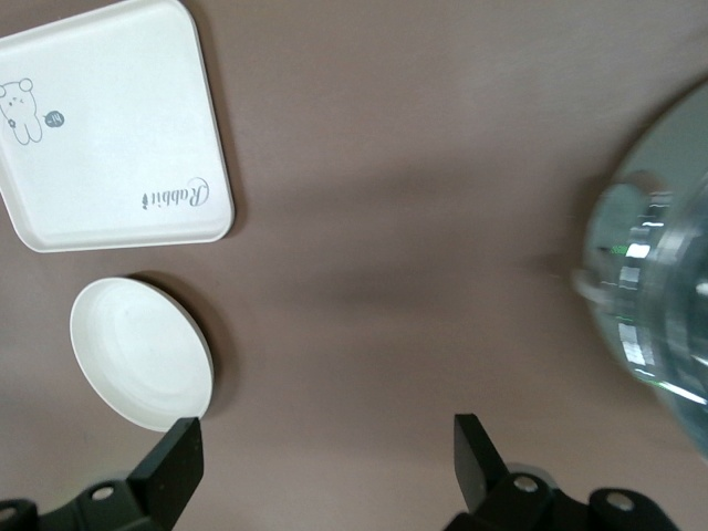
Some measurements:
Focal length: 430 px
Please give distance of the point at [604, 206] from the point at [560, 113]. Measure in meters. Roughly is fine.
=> 0.08
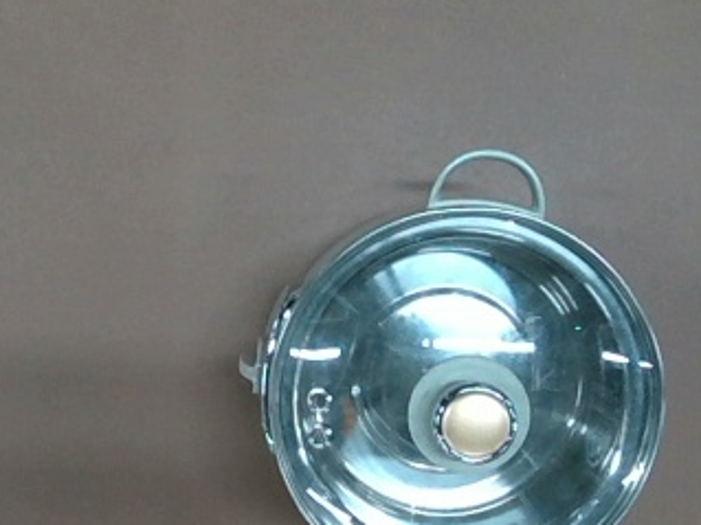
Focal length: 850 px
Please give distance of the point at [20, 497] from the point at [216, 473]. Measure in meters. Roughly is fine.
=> 0.16
